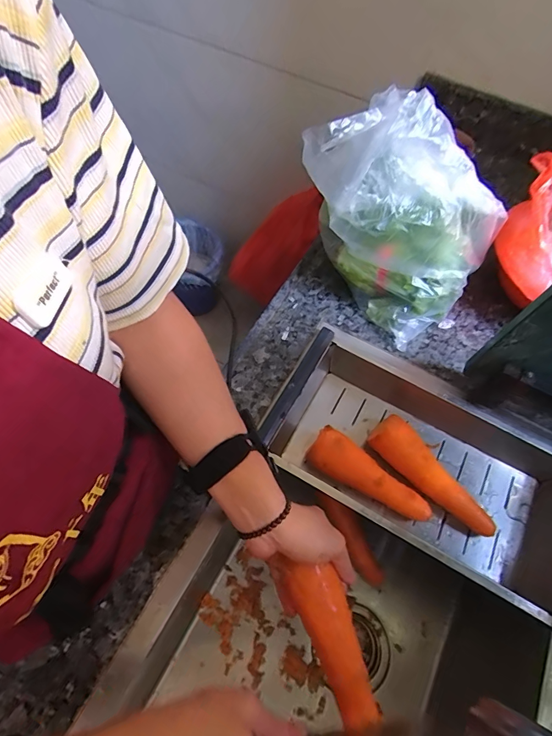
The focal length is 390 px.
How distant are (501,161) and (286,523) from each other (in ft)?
2.74

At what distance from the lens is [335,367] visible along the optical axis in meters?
0.58

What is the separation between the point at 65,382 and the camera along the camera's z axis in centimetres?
18.6

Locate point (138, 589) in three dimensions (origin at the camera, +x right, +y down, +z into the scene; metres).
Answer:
(-0.140, 0.225, 0.404)

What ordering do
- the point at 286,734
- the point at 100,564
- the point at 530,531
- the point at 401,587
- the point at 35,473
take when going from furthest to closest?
the point at 401,587, the point at 530,531, the point at 100,564, the point at 286,734, the point at 35,473

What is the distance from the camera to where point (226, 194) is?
1277 mm

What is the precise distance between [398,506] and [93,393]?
402 mm

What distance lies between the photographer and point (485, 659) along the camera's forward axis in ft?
1.72

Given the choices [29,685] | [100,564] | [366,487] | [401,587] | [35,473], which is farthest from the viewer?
[401,587]

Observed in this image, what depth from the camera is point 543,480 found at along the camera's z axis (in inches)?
20.67

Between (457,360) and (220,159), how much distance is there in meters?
1.00

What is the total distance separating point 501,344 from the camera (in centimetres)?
43.5

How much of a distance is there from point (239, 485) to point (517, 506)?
0.40 m

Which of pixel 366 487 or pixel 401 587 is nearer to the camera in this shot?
pixel 366 487

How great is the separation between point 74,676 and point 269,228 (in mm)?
1147

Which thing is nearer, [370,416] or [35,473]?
[35,473]

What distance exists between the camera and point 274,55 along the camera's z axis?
94.2cm

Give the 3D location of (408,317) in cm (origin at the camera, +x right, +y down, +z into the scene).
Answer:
(17.7, -6.7, 52.6)

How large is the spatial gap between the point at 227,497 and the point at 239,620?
0.34 m

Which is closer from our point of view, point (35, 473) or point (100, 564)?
point (35, 473)

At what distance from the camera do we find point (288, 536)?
1.105 feet

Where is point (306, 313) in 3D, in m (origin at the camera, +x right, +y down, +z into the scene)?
(0.044, -0.080, 0.570)

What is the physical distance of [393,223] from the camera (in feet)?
1.40
